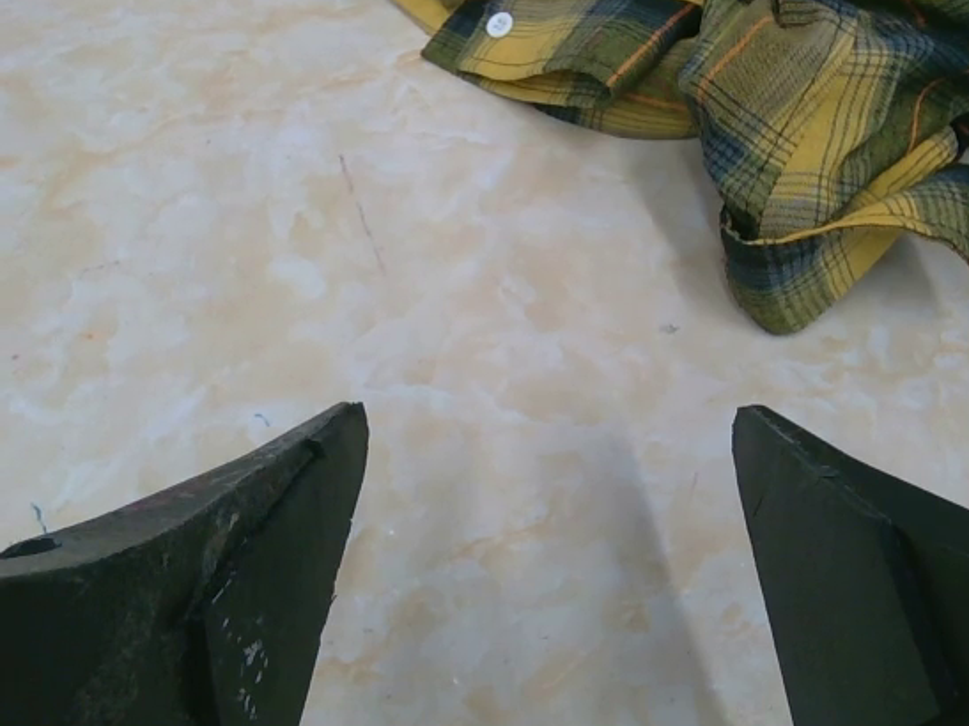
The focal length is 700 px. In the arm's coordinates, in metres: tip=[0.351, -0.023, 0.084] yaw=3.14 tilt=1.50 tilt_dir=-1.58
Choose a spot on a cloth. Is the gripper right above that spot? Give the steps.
Cloth: pixel (837, 48)
Spot straight below the gripper: (550, 536)
Offset right in the picture ≈ 0.086 m
Offset up in the picture ≈ 0.121 m
Picture right, in the arm's axes = (cos(yaw), sin(yaw)) = (cos(3.14), sin(3.14)) = (-1.000, 0.002)
Picture up, in the arm's axes = (-sin(yaw), cos(yaw)) = (-0.002, -1.000)
Move = offset right × picture right + offset up × picture up = 0.086 × (-1.000, 0.002) + 0.121 × (-0.002, -1.000) = (-0.086, -0.121) m
New position = tip + move = (0.351, -0.023) + (-0.086, -0.121) = (0.265, -0.144) m
Distance to move = √((-0.086)² + (-0.121)²) = 0.148 m
Lined up (within 0.02 m)? 0.148 ≥ 0.02, so no
